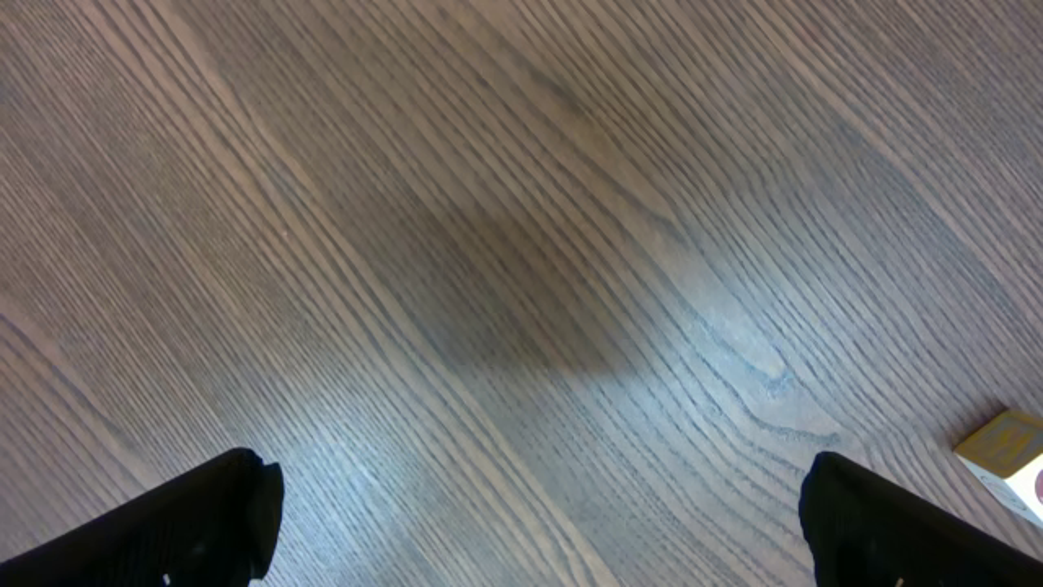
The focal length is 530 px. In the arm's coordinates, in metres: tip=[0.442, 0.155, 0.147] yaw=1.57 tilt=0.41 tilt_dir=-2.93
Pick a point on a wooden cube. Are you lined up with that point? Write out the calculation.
Wooden cube: at (1001, 450)
Spot straight below the gripper: (551, 348)
Error right in the image ≈ 0.182 m
Error up in the image ≈ -0.034 m
Image right, in the arm's axes = (cos(yaw), sin(yaw)) = (cos(1.57), sin(1.57)) = (0.001, 1.000)
Image up, in the arm's axes = (-sin(yaw), cos(yaw)) = (-1.000, 0.001)
Move = error right × image right + error up × image up = 0.182 × (0.001, 1.000) + (-0.034) × (-1.000, 0.001) = (0.034, 0.182) m
Goal = tip + move = (0.442, 0.155) + (0.034, 0.182) = (0.476, 0.337) m
Length of the move = √(0.034² + 0.182²) = 0.185 m
Lined up (within 0.02 m)? 0.185 ≥ 0.02, so no
